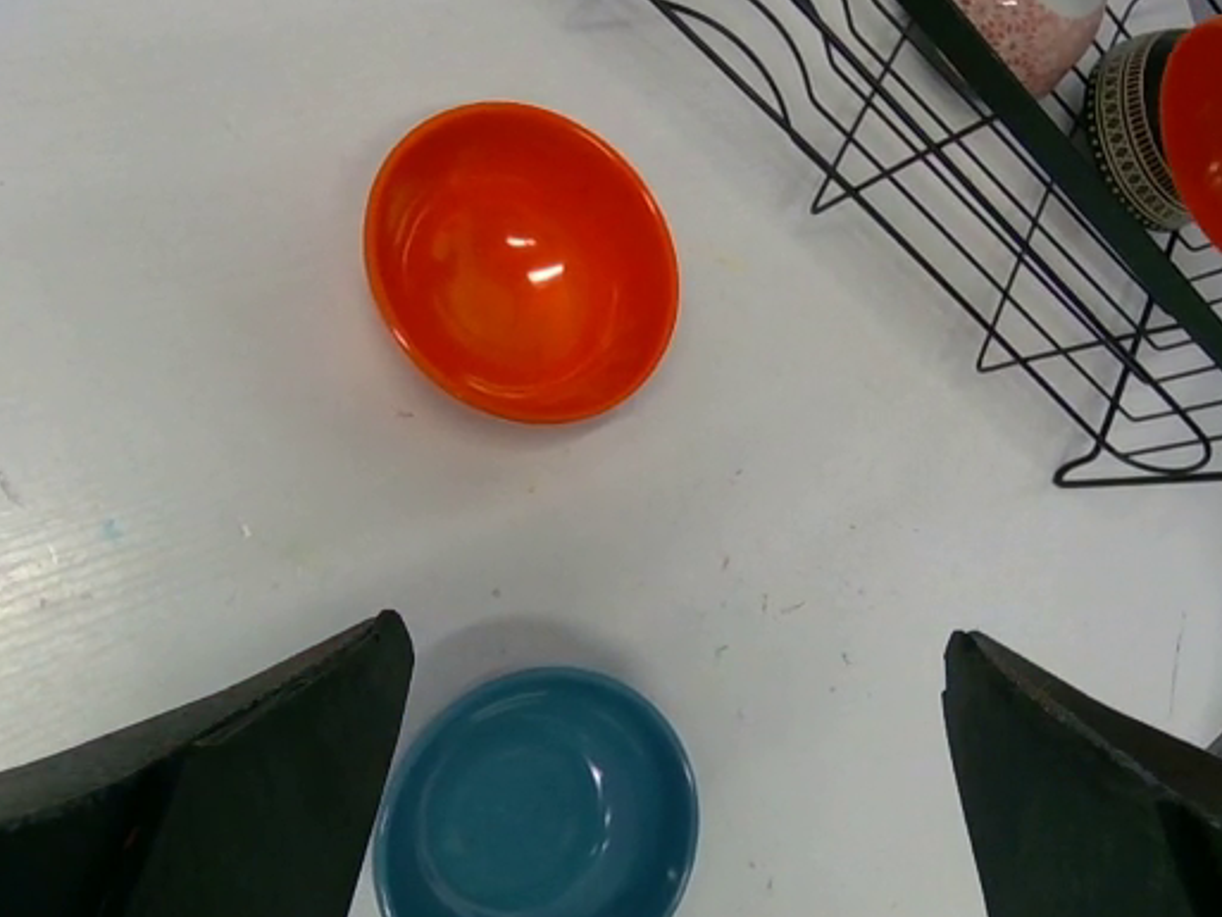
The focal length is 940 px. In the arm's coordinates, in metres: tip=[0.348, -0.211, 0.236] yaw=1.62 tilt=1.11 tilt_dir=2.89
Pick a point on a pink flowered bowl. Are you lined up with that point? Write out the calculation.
Pink flowered bowl: at (1035, 5)
Where the gripper would land if lowered vertically: (393, 655)
Gap right in the image ≈ 0.264 m
Gap up in the image ≈ 0.311 m
Image right, in the arm's axes = (cos(yaw), sin(yaw)) = (cos(1.62), sin(1.62)) = (-0.049, 0.999)
Image up, in the arm's axes = (-sin(yaw), cos(yaw)) = (-0.999, -0.049)
Move = gap right × image right + gap up × image up = 0.264 × (-0.049, 0.999) + 0.311 × (-0.999, -0.049) = (-0.324, 0.248) m
Goal = tip + move = (0.348, -0.211) + (-0.324, 0.248) = (0.024, 0.037) m
Distance to move = √((-0.324)² + 0.248²) = 0.408 m
Lined up (within 0.02 m)? 0.408 ≥ 0.02, so no
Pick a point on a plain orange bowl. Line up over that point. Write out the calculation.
Plain orange bowl: at (520, 260)
Where the gripper would land if lowered vertically: (393, 655)
Gap right in the image ≈ 0.031 m
Gap up in the image ≈ 0.146 m
Image right, in the arm's axes = (cos(yaw), sin(yaw)) = (cos(1.62), sin(1.62)) = (-0.049, 0.999)
Image up, in the arm's axes = (-sin(yaw), cos(yaw)) = (-0.999, -0.049)
Move = gap right × image right + gap up × image up = 0.031 × (-0.049, 0.999) + 0.146 × (-0.999, -0.049) = (-0.147, 0.024) m
Goal = tip + move = (0.348, -0.211) + (-0.147, 0.024) = (0.201, -0.187) m
Distance to move = √((-0.147)² + 0.024²) = 0.149 m
Lined up before the move (within 0.02 m)? 0.149 ≥ 0.02, so no
